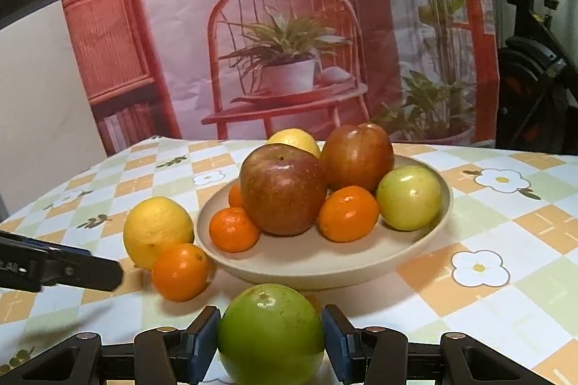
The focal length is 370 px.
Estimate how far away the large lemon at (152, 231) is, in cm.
26.9
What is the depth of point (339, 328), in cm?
11.3
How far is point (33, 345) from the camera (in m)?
0.22
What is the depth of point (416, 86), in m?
0.97
